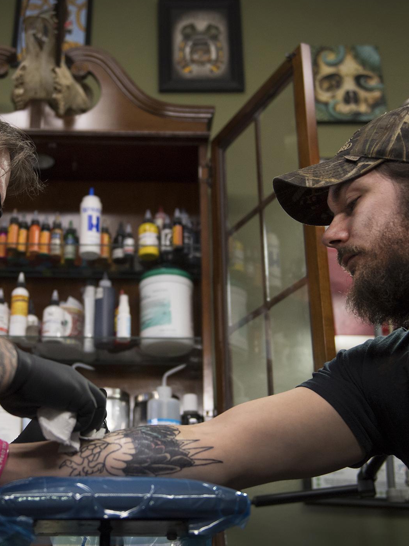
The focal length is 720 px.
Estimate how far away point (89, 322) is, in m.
2.525
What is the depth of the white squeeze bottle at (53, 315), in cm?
245.7
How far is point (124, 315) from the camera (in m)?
2.471
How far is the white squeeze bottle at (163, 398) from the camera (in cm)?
229.9
